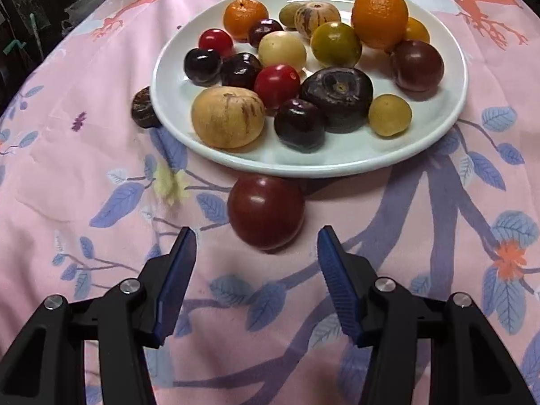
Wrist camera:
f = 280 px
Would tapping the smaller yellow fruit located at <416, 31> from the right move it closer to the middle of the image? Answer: Yes.
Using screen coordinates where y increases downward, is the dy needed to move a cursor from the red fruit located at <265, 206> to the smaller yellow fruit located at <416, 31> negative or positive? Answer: Negative.
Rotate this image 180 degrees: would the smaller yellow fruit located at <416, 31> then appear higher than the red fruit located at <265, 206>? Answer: No.
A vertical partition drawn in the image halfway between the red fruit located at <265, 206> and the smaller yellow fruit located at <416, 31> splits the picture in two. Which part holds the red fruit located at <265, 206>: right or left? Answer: Left.
